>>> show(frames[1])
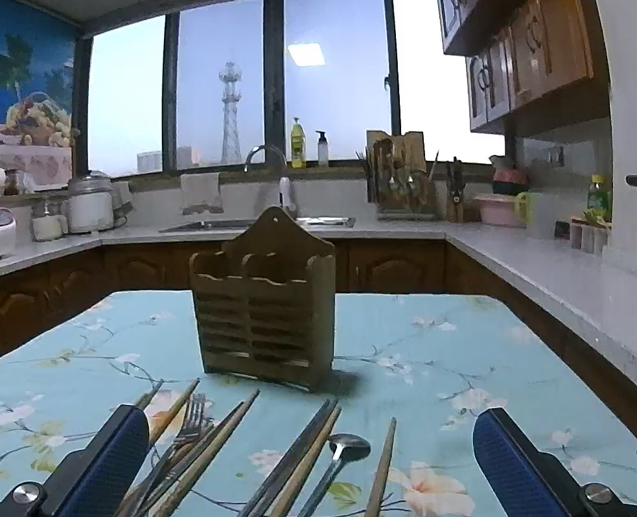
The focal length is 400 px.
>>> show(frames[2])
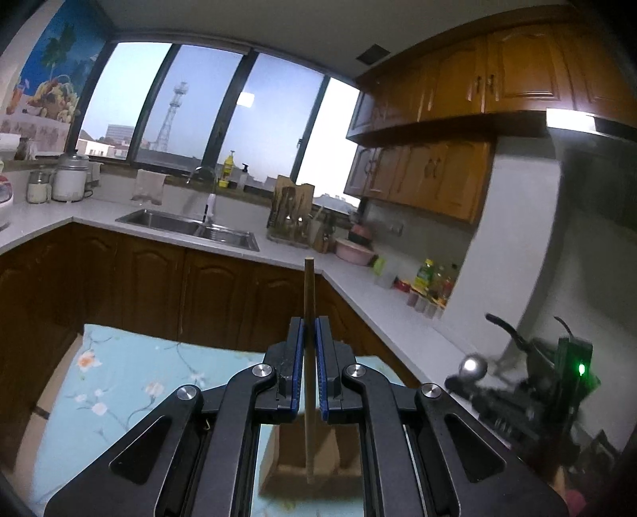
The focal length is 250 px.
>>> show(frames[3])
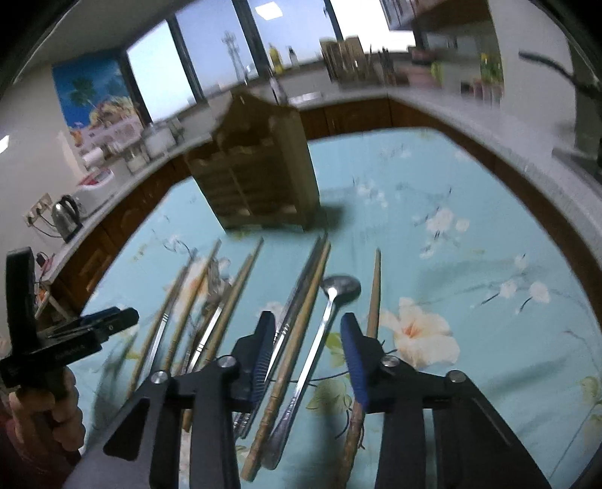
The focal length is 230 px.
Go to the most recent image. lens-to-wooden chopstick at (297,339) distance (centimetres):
18.0
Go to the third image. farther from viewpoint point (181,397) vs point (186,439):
point (186,439)
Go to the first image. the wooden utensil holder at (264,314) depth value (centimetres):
40.1
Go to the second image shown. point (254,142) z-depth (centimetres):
167.8
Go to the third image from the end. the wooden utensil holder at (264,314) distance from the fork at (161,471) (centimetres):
19.0
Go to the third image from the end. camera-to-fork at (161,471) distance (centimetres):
25.8
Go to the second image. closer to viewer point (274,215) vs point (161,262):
point (161,262)
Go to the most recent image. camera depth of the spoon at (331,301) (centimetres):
19.8
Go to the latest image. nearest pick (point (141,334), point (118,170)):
point (141,334)
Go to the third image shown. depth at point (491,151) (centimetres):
29.0
